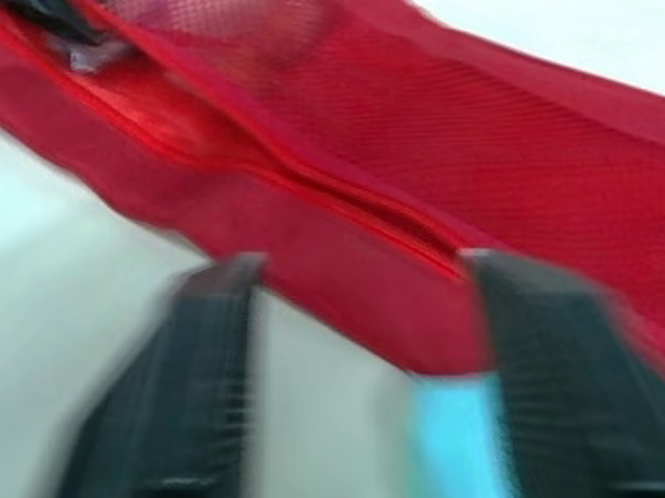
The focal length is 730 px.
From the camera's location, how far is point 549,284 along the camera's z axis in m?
0.083

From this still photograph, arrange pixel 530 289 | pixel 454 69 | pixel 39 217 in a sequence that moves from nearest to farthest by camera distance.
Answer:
pixel 530 289, pixel 39 217, pixel 454 69

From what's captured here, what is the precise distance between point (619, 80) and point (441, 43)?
0.265 feet

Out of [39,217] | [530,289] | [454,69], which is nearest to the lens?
[530,289]

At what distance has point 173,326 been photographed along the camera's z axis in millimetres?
74

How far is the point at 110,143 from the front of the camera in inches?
10.56

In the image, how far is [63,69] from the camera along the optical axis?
0.289 m

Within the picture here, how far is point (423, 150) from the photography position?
28.0 cm

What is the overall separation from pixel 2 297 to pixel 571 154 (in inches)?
8.33

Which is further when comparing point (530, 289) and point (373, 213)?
point (373, 213)

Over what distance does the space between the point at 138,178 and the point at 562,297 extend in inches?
7.99

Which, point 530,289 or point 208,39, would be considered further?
point 208,39

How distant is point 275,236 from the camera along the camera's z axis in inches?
9.49

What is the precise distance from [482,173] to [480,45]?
92 mm

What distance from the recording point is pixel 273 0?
32.3 cm

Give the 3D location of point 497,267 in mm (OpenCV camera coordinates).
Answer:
(20, 2, 91)

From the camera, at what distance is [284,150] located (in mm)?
257

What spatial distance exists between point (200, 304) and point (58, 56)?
0.253 meters

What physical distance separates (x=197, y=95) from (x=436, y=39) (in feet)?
0.389

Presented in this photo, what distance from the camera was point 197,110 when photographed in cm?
27.9

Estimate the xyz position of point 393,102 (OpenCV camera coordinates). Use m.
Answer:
(0.025, -0.061, 0.301)

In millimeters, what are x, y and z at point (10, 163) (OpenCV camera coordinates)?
(-121, -32, 264)
